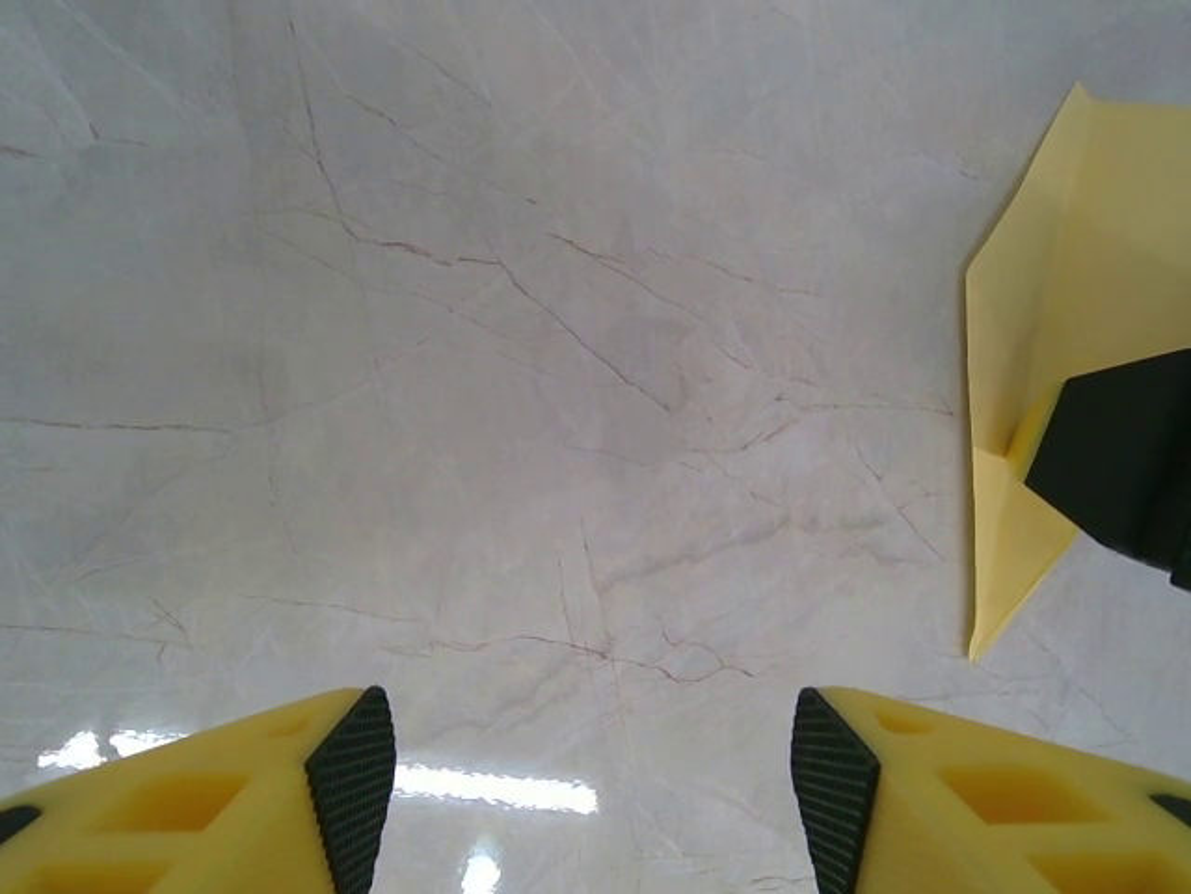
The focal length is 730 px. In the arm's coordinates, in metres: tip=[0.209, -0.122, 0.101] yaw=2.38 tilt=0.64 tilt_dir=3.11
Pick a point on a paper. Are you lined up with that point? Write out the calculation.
Paper: at (1082, 270)
Where the gripper would land, going straight down: (407, 590)
Error right in the image ≈ 0.248 m
Error up in the image ≈ 0.091 m
Image right, in the arm's axes = (cos(yaw), sin(yaw)) = (cos(2.38), sin(2.38)) = (-0.724, 0.690)
Image up, in the arm's axes = (-sin(yaw), cos(yaw)) = (-0.690, -0.724)
Move = error right × image right + error up × image up = 0.248 × (-0.724, 0.690) + 0.091 × (-0.690, -0.724) = (-0.242, 0.105) m
Goal = tip + move = (0.209, -0.122) + (-0.242, 0.105) = (-0.033, -0.017) m
Length of the move = √((-0.242)² + 0.105²) = 0.264 m
Lined up (within 0.02 m)? 0.264 ≥ 0.02, so no
